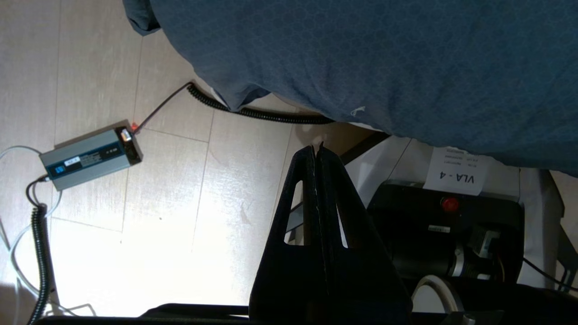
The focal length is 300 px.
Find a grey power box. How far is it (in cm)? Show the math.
Location: (101, 152)
Endpoints: (83, 136), (98, 177)
Span in the image = sqrt((98 - 83)^2 + (177 - 136)^2) = 44 px
True span ≈ 10.9 cm
Depth = focal length * true span / span in the image = 300 * 10.9 / 44 = 74.3 cm
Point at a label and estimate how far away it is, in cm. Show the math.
Location: (458, 168)
Endpoints: (429, 165), (485, 180)
Span in the image = sqrt((485 - 429)^2 + (180 - 165)^2) = 58 px
True span ≈ 9.9 cm
Depth = focal length * true span / span in the image = 300 * 9.9 / 58 = 51.2 cm
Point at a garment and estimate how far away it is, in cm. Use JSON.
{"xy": [450, 71], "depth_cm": 17.2}
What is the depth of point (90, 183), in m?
0.76
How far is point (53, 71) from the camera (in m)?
0.64
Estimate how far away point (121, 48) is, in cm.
61.5
